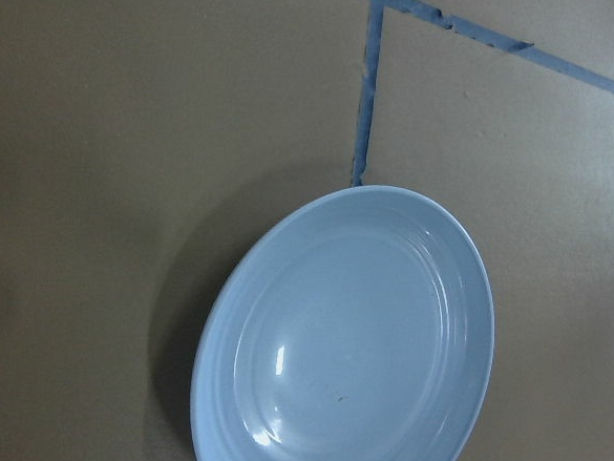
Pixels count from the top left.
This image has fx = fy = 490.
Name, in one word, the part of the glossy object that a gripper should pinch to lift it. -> Rim
Who is nearer to the camera, the spot at pixel (x=564, y=393) or the plate at pixel (x=350, y=340)? -> plate at pixel (x=350, y=340)
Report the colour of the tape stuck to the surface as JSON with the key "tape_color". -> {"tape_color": "blue"}
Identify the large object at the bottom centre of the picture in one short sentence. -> It is a shallow, glossy, pale blue dish.
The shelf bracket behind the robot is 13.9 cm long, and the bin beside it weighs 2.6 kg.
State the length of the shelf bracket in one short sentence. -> The shelf bracket is 13.9 cm long.
